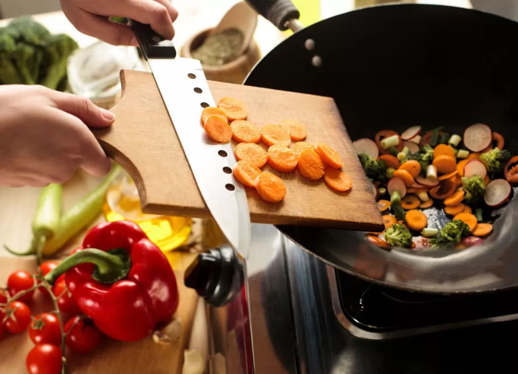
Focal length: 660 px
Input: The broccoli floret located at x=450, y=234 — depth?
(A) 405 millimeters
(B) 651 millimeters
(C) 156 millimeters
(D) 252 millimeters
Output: B
